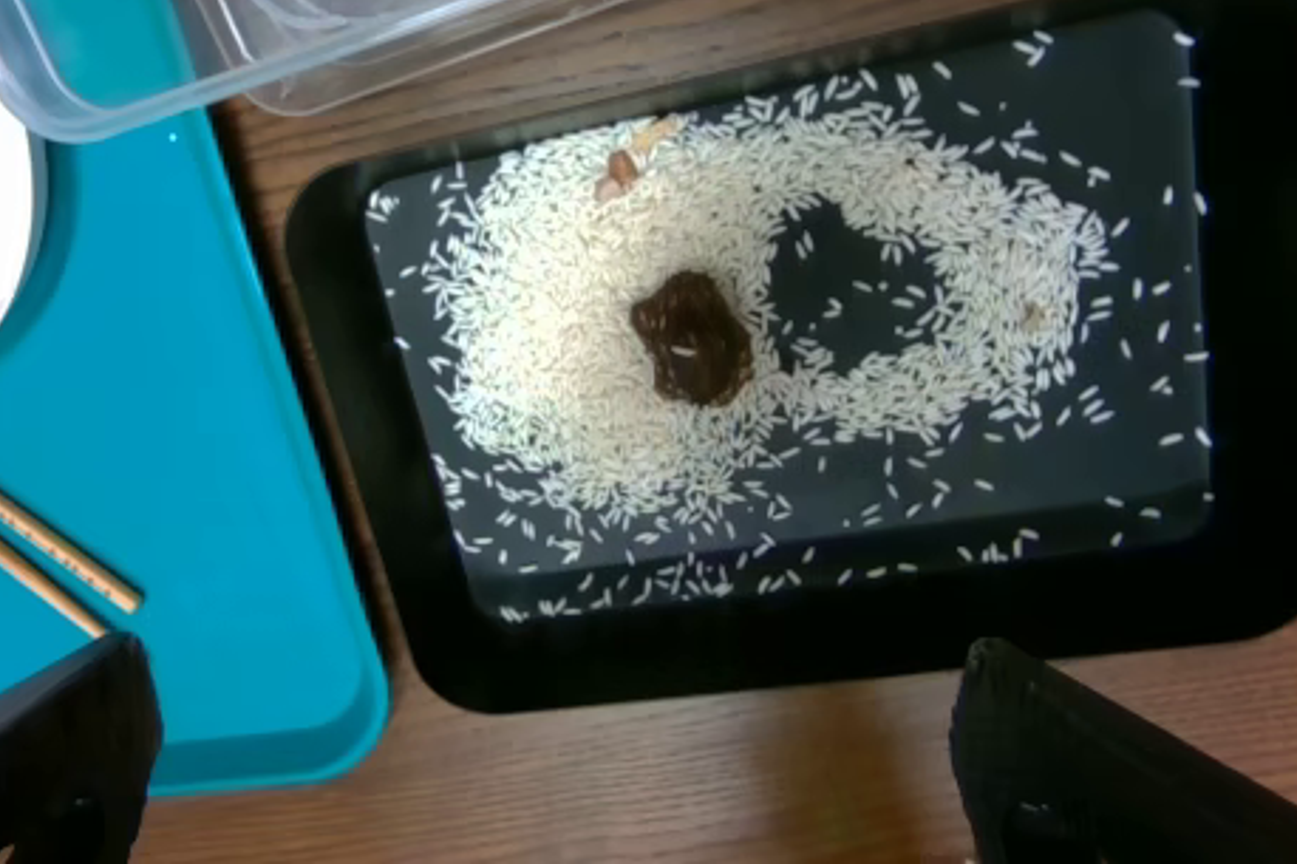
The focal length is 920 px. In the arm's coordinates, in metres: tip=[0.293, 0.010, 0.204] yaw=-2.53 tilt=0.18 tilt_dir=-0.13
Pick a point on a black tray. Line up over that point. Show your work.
Black tray: pixel (1210, 576)
Going straight down, the gripper lands at: (641, 266)
Error right in the picture ≈ 0.182 m
Error up in the picture ≈ -0.090 m
Picture right, in the arm's axes = (cos(yaw), sin(yaw)) = (cos(-2.53), sin(-2.53)) = (-0.819, -0.574)
Picture up, in the arm's axes = (-sin(yaw), cos(yaw)) = (0.574, -0.819)
Move = error right × picture right + error up × picture up = 0.182 × (-0.819, -0.574) + (-0.090) × (0.574, -0.819) = (-0.201, -0.031) m
New position = tip + move = (0.293, 0.010) + (-0.201, -0.031) = (0.092, -0.021) m
Distance to move = √((-0.201)² + (-0.031)²) = 0.203 m
Lined up before the move (within 0.02 m)? 0.203 ≥ 0.02, so no
